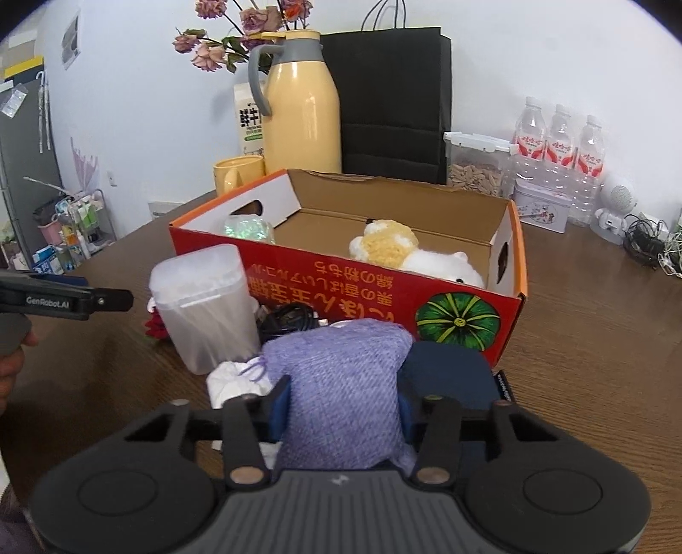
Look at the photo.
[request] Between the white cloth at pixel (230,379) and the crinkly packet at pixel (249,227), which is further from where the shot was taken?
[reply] The crinkly packet.
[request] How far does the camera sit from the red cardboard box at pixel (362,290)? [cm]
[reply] 23.0cm.
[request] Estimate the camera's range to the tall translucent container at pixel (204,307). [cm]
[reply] 19.3cm.
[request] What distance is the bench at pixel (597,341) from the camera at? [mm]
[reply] 241mm.
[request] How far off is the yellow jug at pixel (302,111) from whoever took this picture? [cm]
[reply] 43.8cm.
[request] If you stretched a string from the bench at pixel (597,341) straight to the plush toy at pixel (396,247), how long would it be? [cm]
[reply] 22.8cm.
